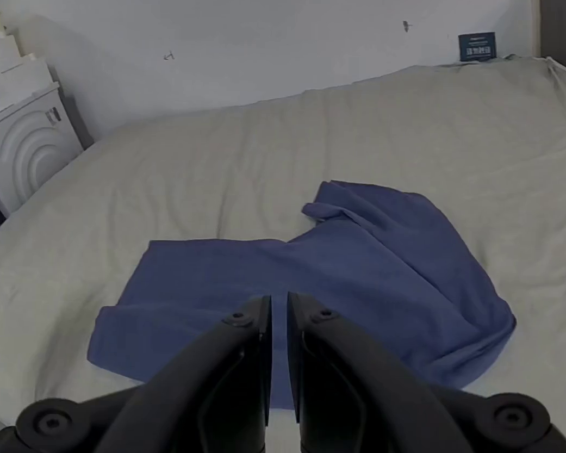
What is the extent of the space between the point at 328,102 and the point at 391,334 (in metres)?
0.789

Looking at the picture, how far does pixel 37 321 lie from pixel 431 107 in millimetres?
1017

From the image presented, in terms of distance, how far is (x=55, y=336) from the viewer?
1.380 feet

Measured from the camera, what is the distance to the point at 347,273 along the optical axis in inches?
15.89

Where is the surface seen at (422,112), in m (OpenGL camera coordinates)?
(0.362, 0.279, -0.705)

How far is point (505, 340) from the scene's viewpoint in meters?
0.256

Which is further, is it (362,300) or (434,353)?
(362,300)

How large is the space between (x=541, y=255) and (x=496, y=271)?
79mm

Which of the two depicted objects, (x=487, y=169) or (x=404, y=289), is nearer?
(x=404, y=289)

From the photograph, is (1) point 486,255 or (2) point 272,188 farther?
(2) point 272,188

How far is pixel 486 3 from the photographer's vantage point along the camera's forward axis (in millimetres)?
817

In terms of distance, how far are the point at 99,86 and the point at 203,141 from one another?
83.7cm

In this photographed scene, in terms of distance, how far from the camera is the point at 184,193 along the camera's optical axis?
0.672 meters

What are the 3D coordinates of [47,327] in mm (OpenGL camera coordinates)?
(-411, -202, -437)

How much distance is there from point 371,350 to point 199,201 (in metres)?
0.596

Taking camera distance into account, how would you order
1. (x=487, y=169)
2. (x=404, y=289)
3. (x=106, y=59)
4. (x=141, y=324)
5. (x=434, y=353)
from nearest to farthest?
(x=434, y=353), (x=404, y=289), (x=141, y=324), (x=487, y=169), (x=106, y=59)

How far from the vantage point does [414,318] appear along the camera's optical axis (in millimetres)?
322

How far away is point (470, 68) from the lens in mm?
875

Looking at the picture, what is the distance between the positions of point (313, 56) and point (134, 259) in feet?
3.203

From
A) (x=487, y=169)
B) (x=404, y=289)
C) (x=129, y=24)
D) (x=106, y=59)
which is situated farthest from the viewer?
(x=106, y=59)

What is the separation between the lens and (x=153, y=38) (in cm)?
106.1

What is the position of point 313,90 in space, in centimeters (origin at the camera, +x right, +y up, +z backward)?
(12.4, 54.3, -115.1)

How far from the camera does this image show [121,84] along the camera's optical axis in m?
1.213
